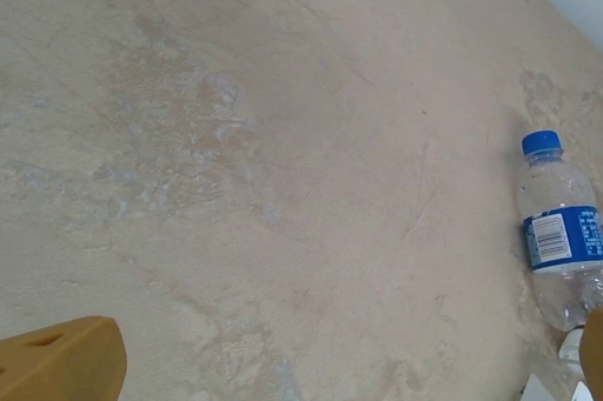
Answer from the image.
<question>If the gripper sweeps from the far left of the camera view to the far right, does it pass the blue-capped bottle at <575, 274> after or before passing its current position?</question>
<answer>after</answer>
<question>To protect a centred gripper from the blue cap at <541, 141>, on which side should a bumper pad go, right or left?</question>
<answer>right</answer>
